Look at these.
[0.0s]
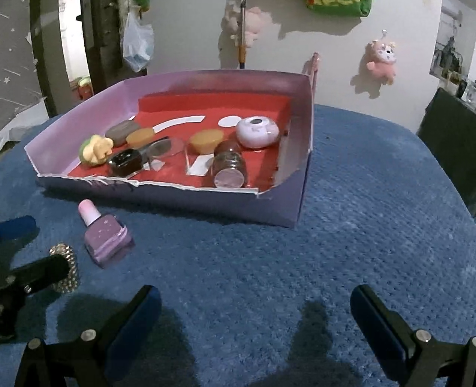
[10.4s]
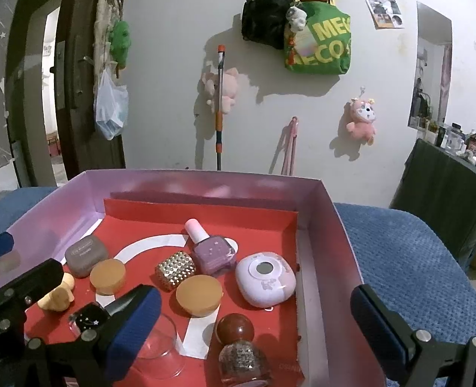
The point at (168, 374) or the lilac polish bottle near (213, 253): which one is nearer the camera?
The point at (168, 374).
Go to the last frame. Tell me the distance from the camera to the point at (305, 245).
23cm.
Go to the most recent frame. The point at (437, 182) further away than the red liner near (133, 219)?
Yes.
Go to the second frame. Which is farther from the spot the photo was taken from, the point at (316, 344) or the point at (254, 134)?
The point at (254, 134).
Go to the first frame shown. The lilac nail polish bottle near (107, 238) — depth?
15cm.
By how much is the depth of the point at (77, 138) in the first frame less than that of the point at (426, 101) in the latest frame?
68cm.
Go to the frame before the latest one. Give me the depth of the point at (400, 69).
92cm.
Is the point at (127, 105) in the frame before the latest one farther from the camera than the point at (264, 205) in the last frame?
Yes.
